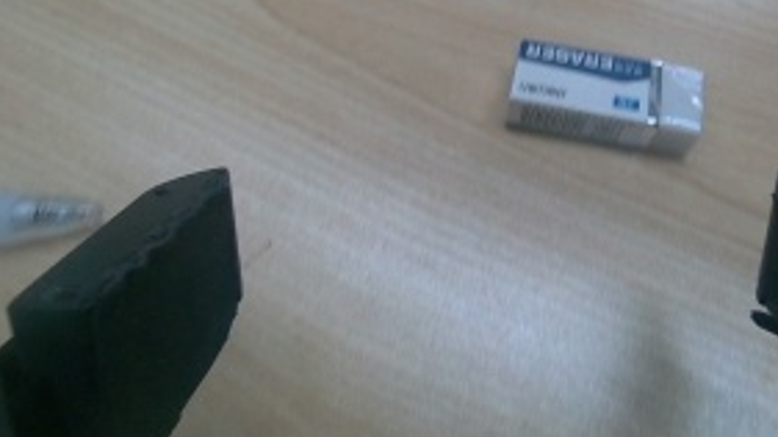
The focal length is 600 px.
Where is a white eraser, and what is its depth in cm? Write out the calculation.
Pixel: (607, 92)
Endpoints: (510, 81), (700, 116)
Size in pixels = √((700 - 510)² + (116 - 81)²) = 193 px
True size ≈ 4.3 cm
Distance from the camera = focal length · true size / size in pixels = 600 · 4.3 / 193 = 13.4 cm
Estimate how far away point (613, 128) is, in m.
0.136
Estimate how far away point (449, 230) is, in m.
0.132
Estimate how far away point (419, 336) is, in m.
0.122
